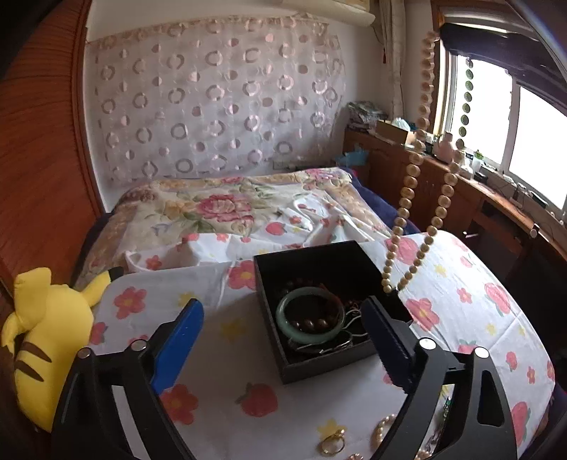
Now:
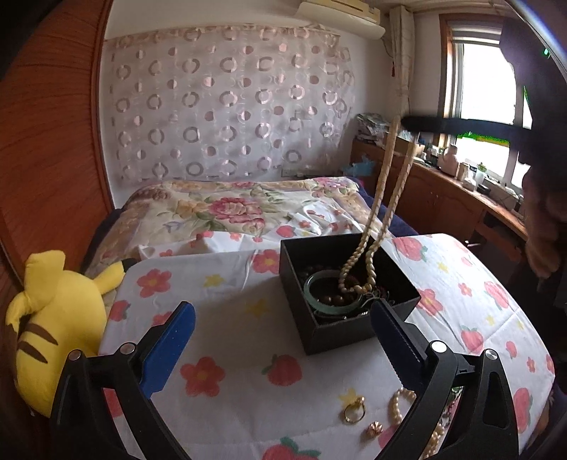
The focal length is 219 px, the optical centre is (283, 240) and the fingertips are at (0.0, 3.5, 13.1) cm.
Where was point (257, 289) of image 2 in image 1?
[232, 308]
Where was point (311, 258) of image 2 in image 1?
[290, 272]
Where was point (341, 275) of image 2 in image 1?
[321, 293]
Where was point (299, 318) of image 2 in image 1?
[274, 344]
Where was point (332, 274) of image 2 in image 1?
[312, 291]
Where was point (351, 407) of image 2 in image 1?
[330, 439]
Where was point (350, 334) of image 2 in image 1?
[330, 361]
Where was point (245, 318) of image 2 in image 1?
[218, 342]
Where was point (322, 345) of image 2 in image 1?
[299, 374]
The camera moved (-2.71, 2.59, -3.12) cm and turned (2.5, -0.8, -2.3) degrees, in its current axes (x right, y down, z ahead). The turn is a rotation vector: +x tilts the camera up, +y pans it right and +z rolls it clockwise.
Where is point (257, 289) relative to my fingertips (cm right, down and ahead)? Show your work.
In image 1: (232, 308)
Lens distortion: too large to triangulate
Depth by eye ≈ 27.1 cm
Right of the camera ≈ -3.3 cm
Down from the camera ≈ 6.2 cm
Offset = (right, down, depth) - fingertips = (-3.3, 6.2, 27.1) - (0.0, 3.5, 13.1) = (-3.3, 2.7, 14.0) cm
Is that point where the fingertips would close? no
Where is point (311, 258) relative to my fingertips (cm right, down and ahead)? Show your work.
In image 1: (290, 272)
Lens distortion: small
Without the rotation = (290, 272) rotated by (-2.5, 0.8, 2.3) degrees = (292, 282)
Disparity in y = 282 - 258 = 24 px
Pixels from centre = 282 - 240 = 42 px
Depth = (focal length × move down - pixels from centre × move ahead) / disparity = (219 × 2.59 - 42 × (-3.12)) / 24 = (567.21 - (-131.04)) / 24 = 698.25 / 24 = 29.1 cm
Right of the camera = (x - centre x) × depth / focal length = (311 - 283) × 29.1 / 219 = 3.7 cm
Down from the camera = (y - centre y) × depth / focal length = (258 - 240) × 29.1 / 219 = 2.4 cm
Offset = (right, down, depth) - fingertips = (3.7, 2.4, 29.1) - (0.0, 3.5, 13.1) = (3.7, -1.1, 16.0) cm
Is that point where the fingertips would close? no
